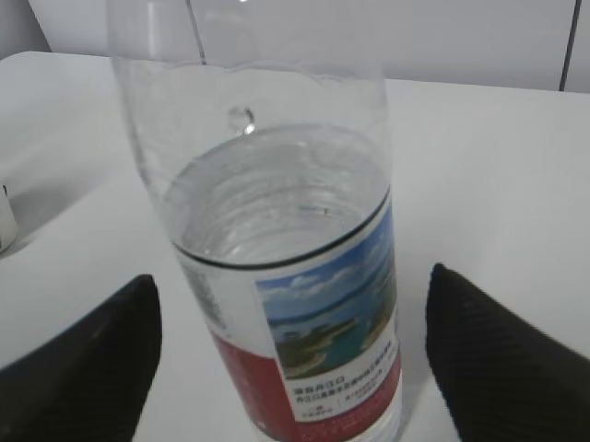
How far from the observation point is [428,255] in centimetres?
26.8

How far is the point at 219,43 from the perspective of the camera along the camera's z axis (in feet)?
1.825

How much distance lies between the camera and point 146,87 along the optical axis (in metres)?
0.564

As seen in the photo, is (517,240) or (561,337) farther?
(517,240)

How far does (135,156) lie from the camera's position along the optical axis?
16.80 inches

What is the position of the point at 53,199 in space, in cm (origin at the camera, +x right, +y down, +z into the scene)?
(-21.0, -0.4, 39.3)

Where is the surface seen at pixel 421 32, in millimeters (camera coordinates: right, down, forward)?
(117, -161, 426)

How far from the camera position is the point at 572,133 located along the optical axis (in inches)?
13.29

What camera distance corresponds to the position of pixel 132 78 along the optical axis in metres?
0.595

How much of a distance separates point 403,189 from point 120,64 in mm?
500

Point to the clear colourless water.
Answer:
[277, 197]

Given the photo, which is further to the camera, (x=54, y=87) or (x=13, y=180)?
(x=54, y=87)

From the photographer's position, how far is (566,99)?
0.376 m

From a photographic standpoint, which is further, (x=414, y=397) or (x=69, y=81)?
(x=69, y=81)

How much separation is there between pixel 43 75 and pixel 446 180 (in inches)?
24.61

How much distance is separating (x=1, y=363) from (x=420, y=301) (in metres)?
0.238

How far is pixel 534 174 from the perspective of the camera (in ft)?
1.016

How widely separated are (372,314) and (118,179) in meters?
0.332
